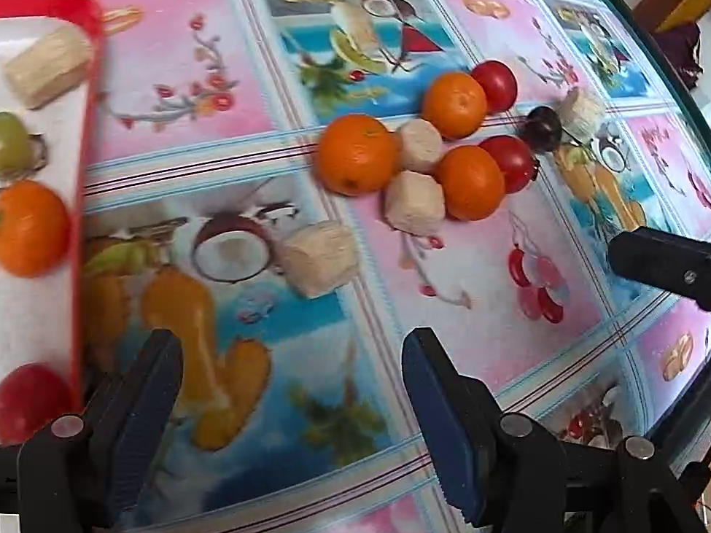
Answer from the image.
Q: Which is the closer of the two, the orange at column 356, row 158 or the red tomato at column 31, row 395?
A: the red tomato
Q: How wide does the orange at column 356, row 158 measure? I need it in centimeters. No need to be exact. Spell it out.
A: four centimetres
